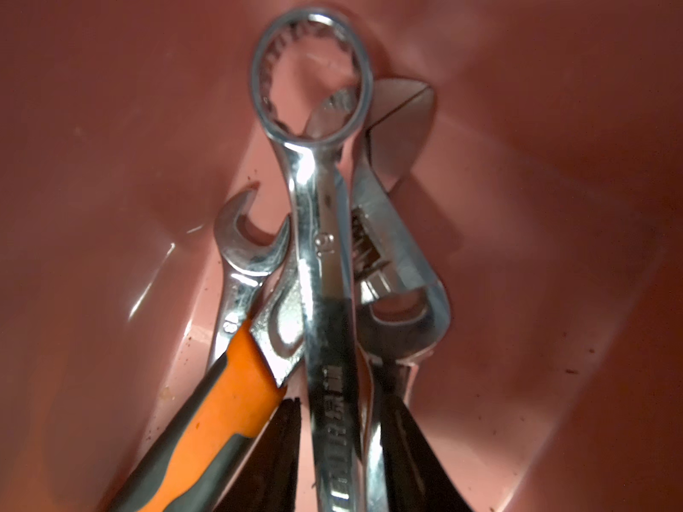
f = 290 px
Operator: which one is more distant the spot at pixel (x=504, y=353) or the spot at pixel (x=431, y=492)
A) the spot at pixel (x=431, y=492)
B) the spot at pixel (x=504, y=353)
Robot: B)
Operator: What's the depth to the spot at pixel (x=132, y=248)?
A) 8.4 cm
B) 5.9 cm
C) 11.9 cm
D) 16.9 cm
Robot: A)
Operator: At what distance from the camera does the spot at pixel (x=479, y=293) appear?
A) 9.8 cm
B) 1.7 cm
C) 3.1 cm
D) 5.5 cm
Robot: A)
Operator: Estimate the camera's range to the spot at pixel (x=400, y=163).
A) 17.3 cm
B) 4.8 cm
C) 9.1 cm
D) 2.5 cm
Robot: C)
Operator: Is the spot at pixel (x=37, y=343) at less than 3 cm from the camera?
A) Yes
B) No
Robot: B)
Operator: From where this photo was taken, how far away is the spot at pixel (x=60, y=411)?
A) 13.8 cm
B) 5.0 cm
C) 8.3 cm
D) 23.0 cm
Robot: C)
